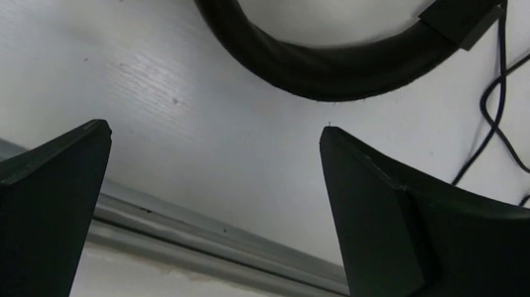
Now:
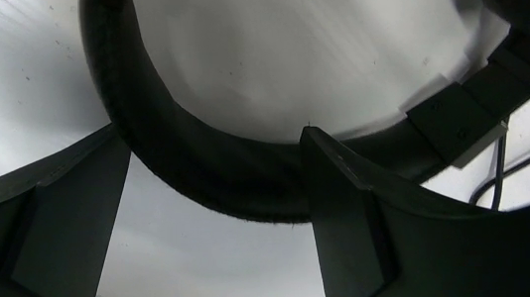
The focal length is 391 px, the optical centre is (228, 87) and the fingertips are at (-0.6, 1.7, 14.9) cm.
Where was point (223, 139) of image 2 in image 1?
[284, 46]
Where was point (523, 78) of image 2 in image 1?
out of view
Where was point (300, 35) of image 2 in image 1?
out of view
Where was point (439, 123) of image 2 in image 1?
[446, 17]
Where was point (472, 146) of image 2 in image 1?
[476, 25]
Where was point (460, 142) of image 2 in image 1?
[465, 26]
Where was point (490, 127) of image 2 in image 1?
[489, 9]
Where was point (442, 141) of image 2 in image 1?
[450, 30]
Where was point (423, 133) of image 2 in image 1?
[434, 27]
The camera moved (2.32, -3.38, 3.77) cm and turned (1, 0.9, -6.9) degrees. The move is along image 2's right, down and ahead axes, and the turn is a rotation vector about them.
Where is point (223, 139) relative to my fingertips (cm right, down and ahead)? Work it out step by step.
Same point in image 1: (284, 46)
Lens distortion: small
With the camera's turn undone = (284, 46) rotated by (-1, -0.9, 6.9) degrees = (282, 60)
Parallax in y = 60 − 139 = -79 px
Pixels from centre = 60 − 87 = -27 px
Depth = (focal length × move down − pixels from centre × move ahead) / parallax = (391 × (-3.38) − (-27) × 3.77) / (-79) = (-1321.58 − (-101.79)) / (-79) = -1219.79 / (-79) = 15.4 cm
Right of the camera = (x − centre x) × depth / focal length = (223 − 228) × 15.4 / 391 = -0.2 cm
Down from the camera = (y − centre y) × depth / focal length = (139 − 87) × 15.4 / 391 = 2.0 cm
Offset = (right, down, depth) − fingertips = (-0.2, 2.0, 15.4) − (-0.6, 1.7, 14.9) = (0.4, 0.3, 0.5) cm
Between the fingers? yes
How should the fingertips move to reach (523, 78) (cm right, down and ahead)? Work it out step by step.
Same point in image 1: out of view, so can't triangulate
Depth ≈ 14.2 cm
Right of the camera ≈ 10.9 cm
Down from the camera ≈ -0.3 cm
Offset = (right, down, depth) − fingertips = (10.9, -0.3, 14.2) − (-0.6, 1.7, 14.9) = (11.5, -2.0, -0.7) cm
Between the fingers? no
